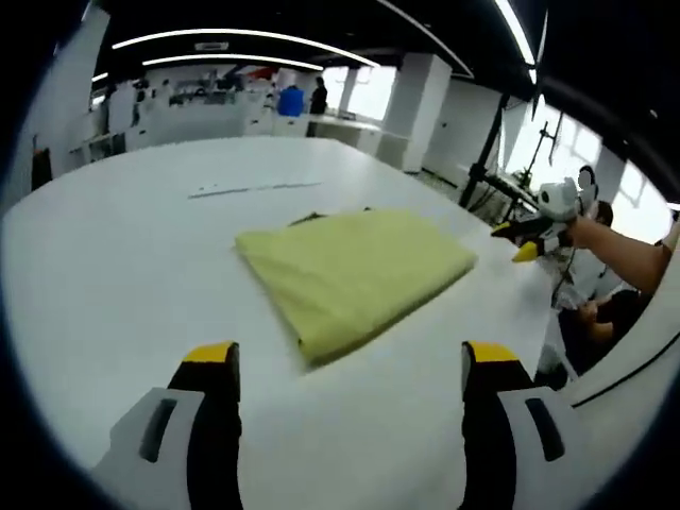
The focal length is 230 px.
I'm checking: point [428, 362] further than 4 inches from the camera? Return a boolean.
True
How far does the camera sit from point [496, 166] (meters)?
0.617 meters.
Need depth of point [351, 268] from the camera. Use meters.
0.281 meters.
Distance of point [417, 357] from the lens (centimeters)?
20.7 centimeters.
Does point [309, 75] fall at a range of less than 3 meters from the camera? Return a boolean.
False
